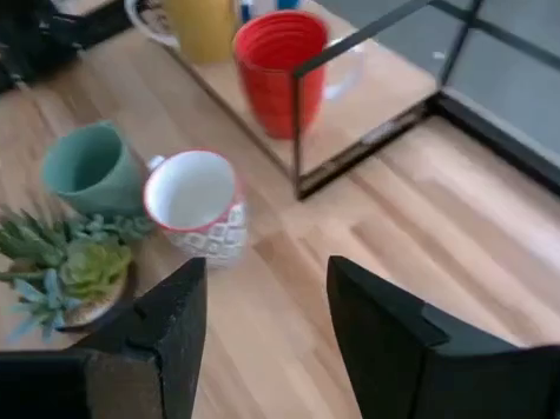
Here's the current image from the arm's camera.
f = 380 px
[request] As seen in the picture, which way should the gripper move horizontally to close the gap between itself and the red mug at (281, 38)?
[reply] Right.
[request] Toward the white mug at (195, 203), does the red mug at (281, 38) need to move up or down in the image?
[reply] Down.
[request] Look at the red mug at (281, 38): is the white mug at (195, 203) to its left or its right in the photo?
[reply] Left.
